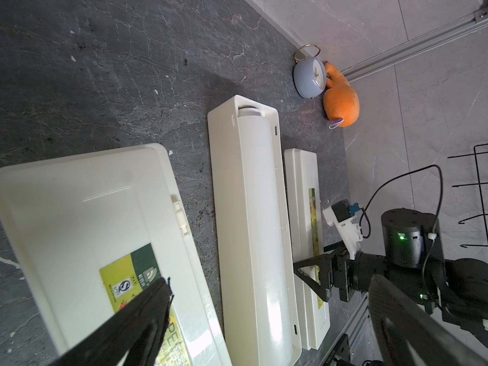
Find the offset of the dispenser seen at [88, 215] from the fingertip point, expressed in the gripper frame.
Left: 104 mm; up: 16 mm; forward: 33 mm.
